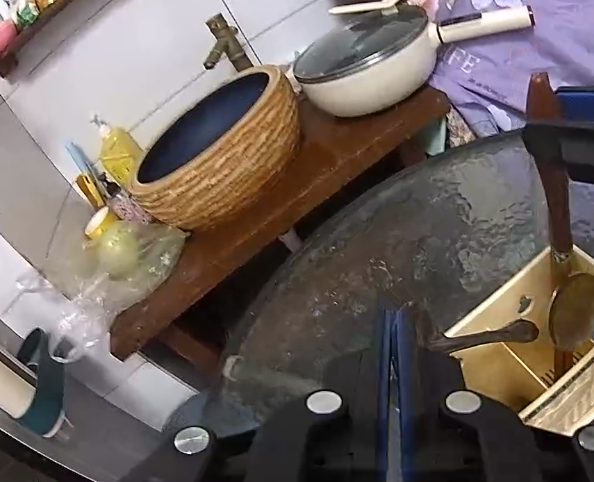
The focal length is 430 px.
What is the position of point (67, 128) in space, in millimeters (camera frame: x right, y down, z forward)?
(-608, -268, 959)

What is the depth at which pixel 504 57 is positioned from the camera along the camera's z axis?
0.668m

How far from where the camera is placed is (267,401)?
482mm

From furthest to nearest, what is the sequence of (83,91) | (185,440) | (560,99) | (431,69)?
(83,91)
(431,69)
(560,99)
(185,440)

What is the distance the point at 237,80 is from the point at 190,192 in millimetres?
351

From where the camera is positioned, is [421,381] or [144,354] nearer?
[421,381]

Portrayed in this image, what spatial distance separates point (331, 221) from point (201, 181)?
23.1cm

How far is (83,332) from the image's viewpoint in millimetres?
692

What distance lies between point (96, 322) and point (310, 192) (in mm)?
454

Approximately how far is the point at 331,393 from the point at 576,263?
208mm

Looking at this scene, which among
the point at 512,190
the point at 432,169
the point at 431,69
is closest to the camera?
the point at 512,190

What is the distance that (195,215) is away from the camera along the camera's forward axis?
0.758 metres

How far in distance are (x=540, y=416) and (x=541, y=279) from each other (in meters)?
0.090

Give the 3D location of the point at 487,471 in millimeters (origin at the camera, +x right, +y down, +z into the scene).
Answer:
(28, 38, 57)

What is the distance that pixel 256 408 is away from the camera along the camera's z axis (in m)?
0.482

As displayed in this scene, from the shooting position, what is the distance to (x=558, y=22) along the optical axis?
593 mm

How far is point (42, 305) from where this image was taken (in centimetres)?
71.9

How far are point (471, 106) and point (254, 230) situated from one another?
45.6 cm

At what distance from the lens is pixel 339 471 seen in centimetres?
7.0

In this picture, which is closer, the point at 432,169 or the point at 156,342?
the point at 432,169

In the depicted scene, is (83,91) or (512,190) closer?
(512,190)

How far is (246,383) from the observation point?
1.703 ft

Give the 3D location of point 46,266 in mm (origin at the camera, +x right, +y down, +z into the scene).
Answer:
(-496, 57, 729)
